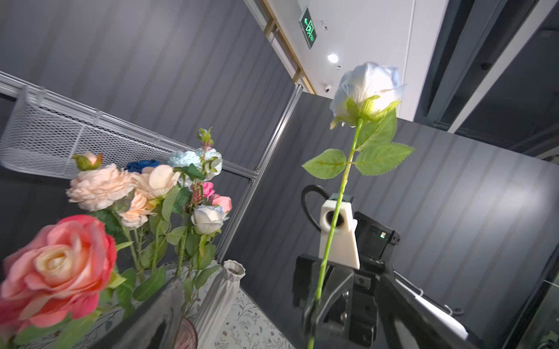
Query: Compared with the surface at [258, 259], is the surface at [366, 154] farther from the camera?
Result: no
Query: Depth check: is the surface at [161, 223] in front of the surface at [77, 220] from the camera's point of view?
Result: no
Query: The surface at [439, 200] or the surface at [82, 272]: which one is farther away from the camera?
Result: the surface at [439, 200]
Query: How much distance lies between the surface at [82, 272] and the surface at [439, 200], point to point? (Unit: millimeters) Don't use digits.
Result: eight hundred seventy-one millimetres
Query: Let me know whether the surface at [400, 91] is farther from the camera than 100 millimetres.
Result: yes
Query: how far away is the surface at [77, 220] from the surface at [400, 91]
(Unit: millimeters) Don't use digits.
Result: three hundred forty-eight millimetres
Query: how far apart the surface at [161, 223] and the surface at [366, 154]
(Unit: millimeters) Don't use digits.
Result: three hundred forty-four millimetres
